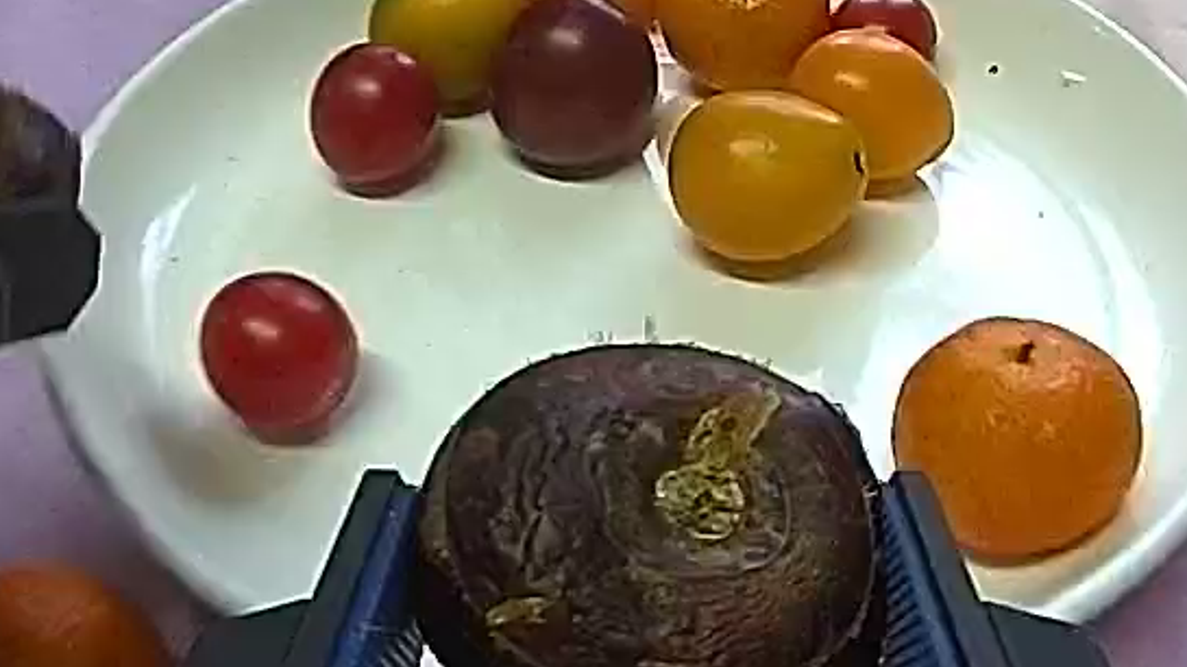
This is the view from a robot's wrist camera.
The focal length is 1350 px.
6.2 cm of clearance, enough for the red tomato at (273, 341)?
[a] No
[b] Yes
b
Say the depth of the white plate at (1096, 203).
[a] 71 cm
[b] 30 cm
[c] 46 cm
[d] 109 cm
b
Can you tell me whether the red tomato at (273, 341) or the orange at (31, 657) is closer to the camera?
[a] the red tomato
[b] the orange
b
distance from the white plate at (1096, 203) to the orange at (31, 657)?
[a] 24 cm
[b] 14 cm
a
